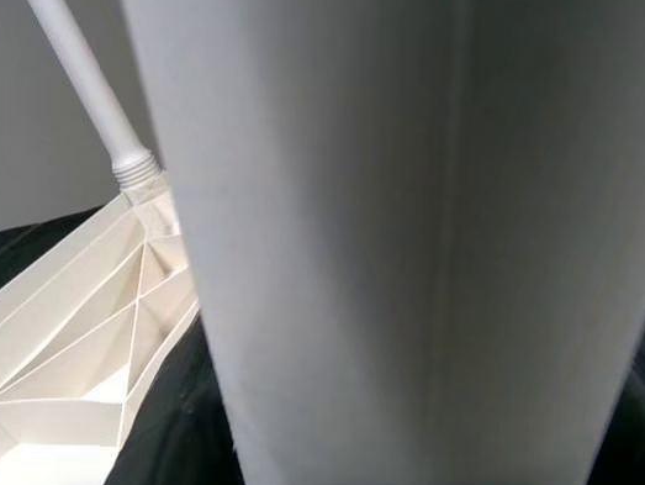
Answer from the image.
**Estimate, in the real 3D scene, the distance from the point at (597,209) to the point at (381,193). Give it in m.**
0.022 m

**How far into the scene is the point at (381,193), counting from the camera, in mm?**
50 mm

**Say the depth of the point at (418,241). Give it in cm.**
5.1 cm

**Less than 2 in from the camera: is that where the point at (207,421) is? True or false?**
False

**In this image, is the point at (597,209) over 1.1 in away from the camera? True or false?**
True

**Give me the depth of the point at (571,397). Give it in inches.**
2.4 in

